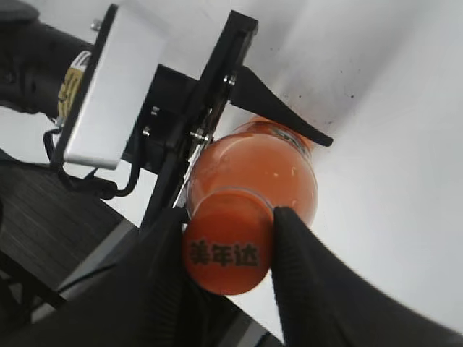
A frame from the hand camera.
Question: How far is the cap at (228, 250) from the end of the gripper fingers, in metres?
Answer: approx 0.018 metres

